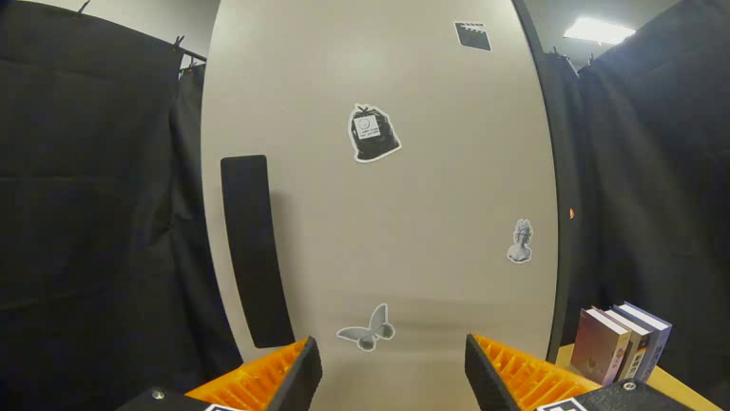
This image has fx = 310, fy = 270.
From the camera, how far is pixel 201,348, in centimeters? The z-distance from the camera to pixel 201,348 is 83.7 cm.
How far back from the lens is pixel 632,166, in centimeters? The range from the camera to pixel 632,166 is 88.8 cm.
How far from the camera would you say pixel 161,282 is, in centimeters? Seen from the camera, pixel 161,282 lies at a depth of 81.0 cm.
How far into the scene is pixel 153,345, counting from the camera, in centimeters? Seen from the camera, pixel 153,345 lies at a depth of 68.9 cm.
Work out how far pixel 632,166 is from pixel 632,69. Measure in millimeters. The Euclidean distance from pixel 632,166 to pixel 632,69 measures 483 mm.
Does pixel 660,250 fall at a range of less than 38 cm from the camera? Nope
